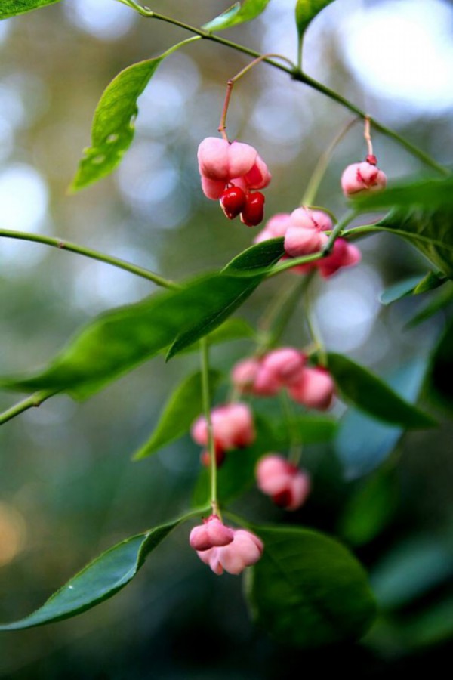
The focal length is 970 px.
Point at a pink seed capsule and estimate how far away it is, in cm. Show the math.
Position in the image: (234, 554)
Edge pixels: (205, 564), (262, 542)
Size in pixels = sqrt((262 - 205)^2 + (564 - 542)^2) = 61 px
True size: about 1.1 cm
Distance from the camera = focal length * true size / size in pixels = 970 * 1.1 / 61 = 17.5 cm
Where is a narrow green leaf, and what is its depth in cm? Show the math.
Position in the image: (115, 120)
Edge pixels: (78, 190), (183, 40)
Size in pixels = sqrt((183 - 78)^2 + (190 - 40)^2) = 183 px
True size: about 3.5 cm
Distance from the camera = focal length * true size / size in pixels = 970 * 3.5 / 183 = 18.6 cm
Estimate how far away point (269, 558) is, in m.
0.199
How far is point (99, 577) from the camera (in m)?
0.162
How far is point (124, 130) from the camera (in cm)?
18.9
